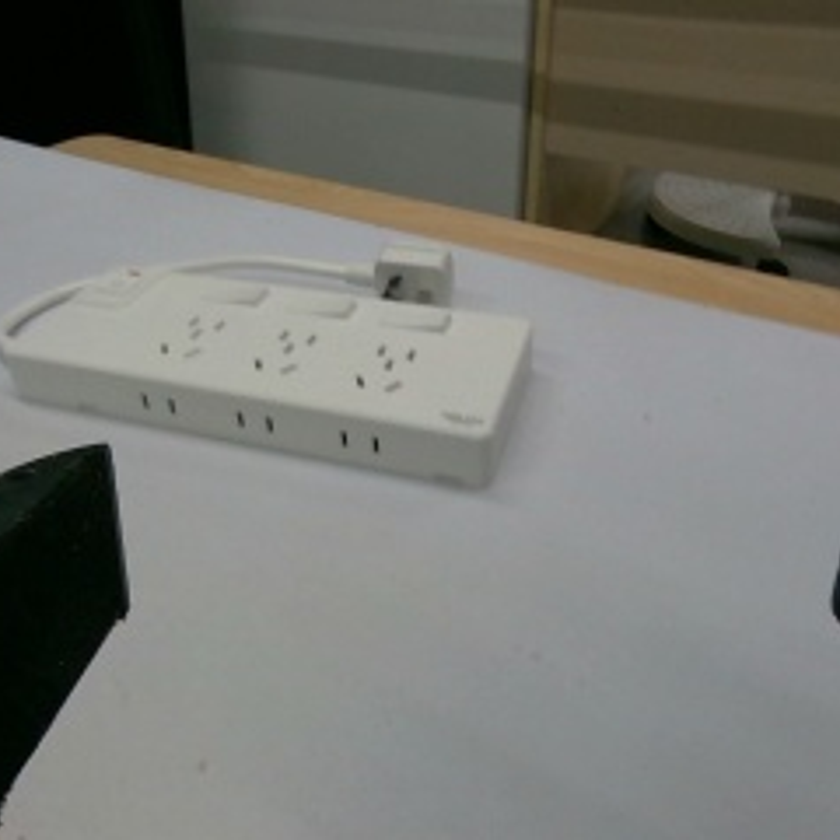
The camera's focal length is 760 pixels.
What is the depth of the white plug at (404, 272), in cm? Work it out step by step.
True span: about 3.7 cm
Endpoints: (375, 269), (452, 277)
Span in pixels = sqrt((452 - 375)^2 + (277 - 269)^2) = 77 px
Distance = focal length * true span / span in pixels = 760 * 3.7 / 77 = 36.5 cm
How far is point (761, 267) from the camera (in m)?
1.707
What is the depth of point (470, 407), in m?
0.279
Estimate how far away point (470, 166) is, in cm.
157.3
